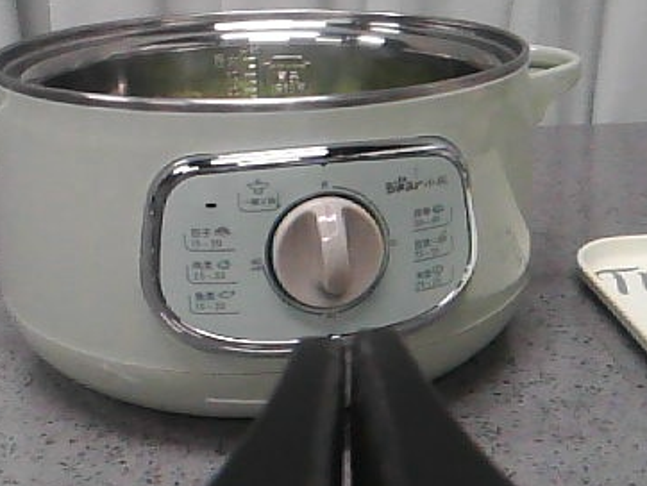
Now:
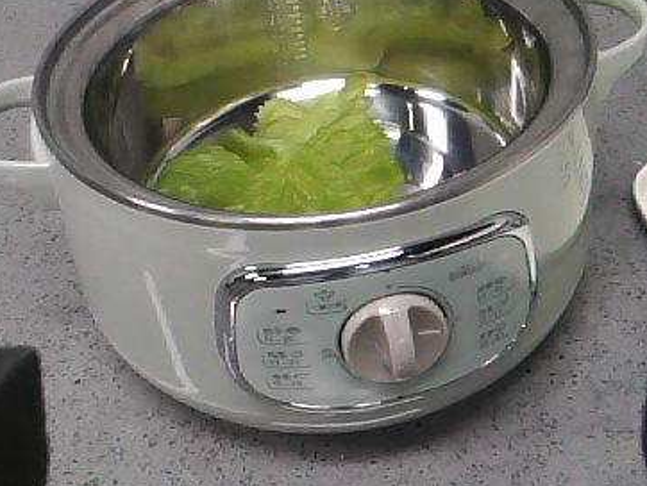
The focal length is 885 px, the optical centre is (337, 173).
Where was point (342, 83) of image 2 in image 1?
hidden
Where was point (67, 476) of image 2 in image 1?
out of view
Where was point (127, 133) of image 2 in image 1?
hidden
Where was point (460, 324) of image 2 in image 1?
[396, 250]
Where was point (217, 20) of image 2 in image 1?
[176, 75]
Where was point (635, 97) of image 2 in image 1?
[576, 215]
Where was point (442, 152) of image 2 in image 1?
hidden
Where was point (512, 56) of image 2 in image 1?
hidden
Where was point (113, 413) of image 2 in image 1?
[10, 417]
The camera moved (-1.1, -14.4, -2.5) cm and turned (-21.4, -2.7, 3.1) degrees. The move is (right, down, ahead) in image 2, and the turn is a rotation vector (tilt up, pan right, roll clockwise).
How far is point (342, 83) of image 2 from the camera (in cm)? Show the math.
Same point in image 1: hidden, so can't triangulate
Estimated depth ≈ 49.1 cm
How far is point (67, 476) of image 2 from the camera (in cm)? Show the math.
Same point in image 1: out of view, so can't triangulate
Estimated depth ≈ 38.2 cm
